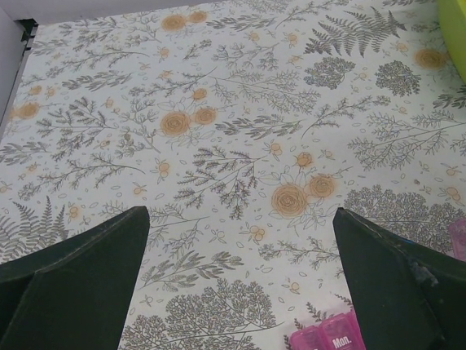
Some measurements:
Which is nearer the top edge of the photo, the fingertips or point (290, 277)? the fingertips
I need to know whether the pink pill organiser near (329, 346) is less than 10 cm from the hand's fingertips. no
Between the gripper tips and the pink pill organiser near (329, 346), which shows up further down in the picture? the pink pill organiser near (329, 346)
